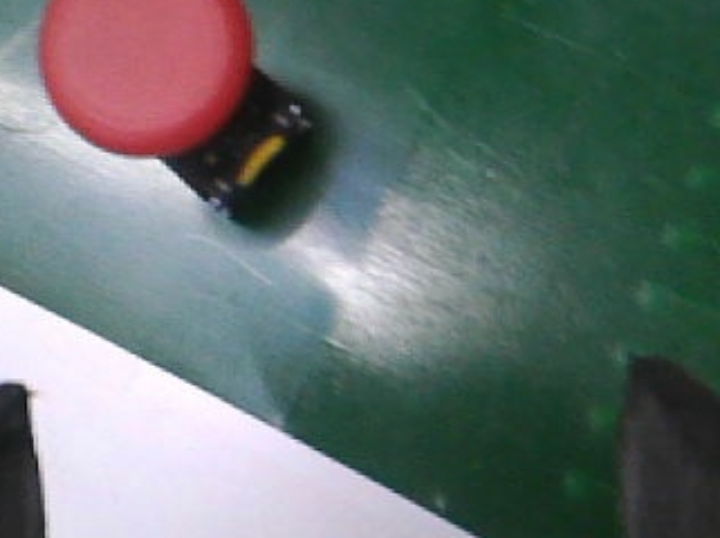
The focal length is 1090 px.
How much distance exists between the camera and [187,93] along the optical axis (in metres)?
0.168

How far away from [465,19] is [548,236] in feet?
0.182

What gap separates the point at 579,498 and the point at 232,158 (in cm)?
11.2

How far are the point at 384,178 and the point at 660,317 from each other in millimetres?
70

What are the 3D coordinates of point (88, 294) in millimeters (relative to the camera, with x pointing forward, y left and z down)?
(259, 64, 6)

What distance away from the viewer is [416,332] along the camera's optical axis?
0.255m

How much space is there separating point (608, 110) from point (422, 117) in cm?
4.3

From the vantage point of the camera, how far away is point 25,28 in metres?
0.262

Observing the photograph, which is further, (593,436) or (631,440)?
(593,436)

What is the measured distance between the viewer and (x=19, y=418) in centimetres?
10.9

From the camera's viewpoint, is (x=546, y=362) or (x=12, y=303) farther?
(x=12, y=303)

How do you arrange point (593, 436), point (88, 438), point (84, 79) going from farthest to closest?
point (88, 438) > point (593, 436) > point (84, 79)

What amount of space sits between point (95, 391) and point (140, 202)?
8.7 centimetres

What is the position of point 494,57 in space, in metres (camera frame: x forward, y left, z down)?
(0.259, -0.032, -0.050)

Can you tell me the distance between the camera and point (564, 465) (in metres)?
0.252

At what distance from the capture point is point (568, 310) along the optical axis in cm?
25.3

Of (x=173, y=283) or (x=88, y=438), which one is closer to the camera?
(x=173, y=283)

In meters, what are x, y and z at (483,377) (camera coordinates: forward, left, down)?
(0.254, -0.028, 0.024)

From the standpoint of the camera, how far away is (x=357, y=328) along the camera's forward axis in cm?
25.6

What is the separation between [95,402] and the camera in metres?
0.325

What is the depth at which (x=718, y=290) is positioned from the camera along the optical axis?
25.2cm

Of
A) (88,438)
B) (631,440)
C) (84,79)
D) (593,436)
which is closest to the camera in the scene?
(631,440)

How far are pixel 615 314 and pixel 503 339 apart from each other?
1.02 inches
